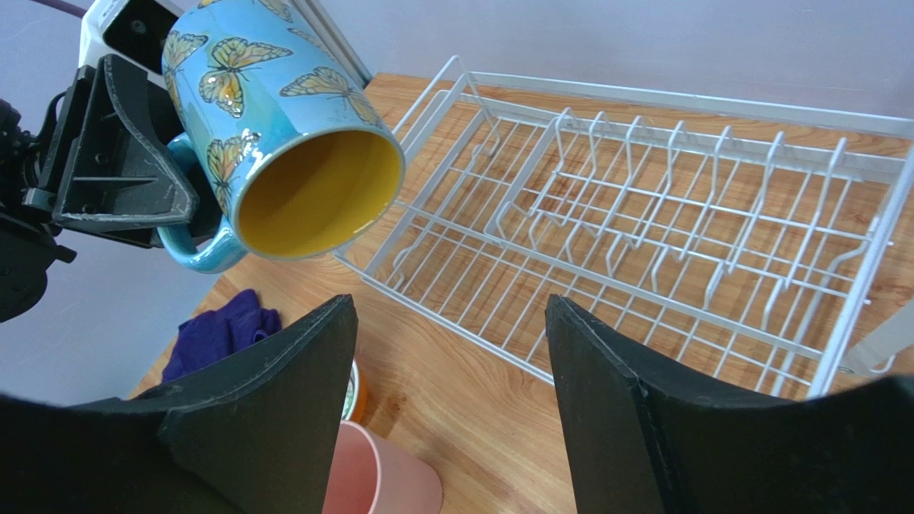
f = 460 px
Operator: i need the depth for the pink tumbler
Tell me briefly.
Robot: Roughly 31.5 cm.
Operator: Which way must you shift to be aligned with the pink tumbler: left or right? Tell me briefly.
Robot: Hmm, left.
